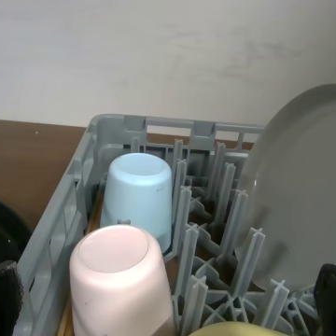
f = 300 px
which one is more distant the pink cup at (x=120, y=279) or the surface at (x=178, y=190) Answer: surface at (x=178, y=190)
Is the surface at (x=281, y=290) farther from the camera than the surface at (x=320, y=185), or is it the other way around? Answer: surface at (x=320, y=185)
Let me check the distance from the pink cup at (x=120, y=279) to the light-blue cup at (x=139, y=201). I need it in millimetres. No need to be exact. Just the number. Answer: 96
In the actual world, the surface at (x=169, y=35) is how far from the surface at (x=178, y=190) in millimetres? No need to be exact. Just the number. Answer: 301
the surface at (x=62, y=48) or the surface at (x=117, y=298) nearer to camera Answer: surface at (x=117, y=298)
